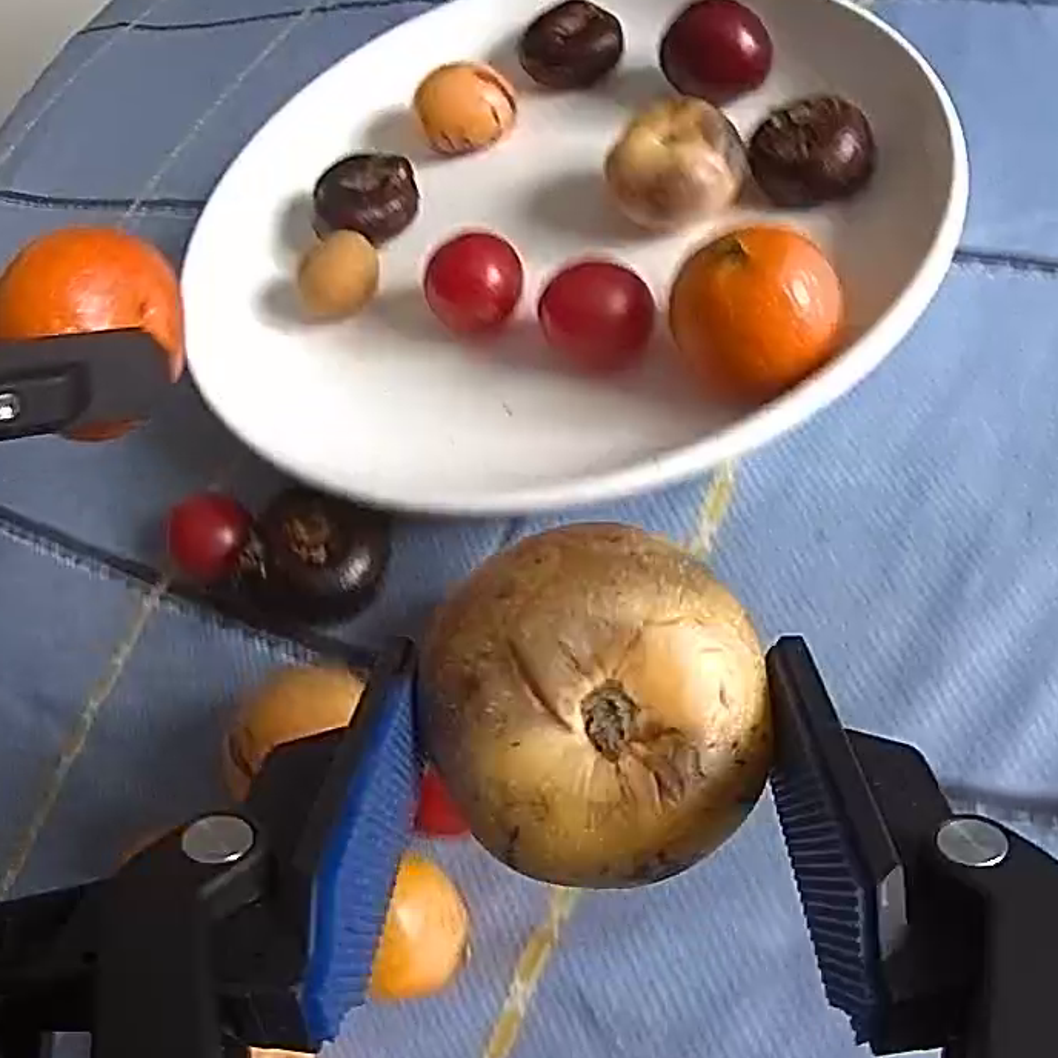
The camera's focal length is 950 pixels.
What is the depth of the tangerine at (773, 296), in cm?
23.9
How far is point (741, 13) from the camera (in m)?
0.308
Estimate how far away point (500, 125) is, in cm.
33.6
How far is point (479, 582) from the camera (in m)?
0.116
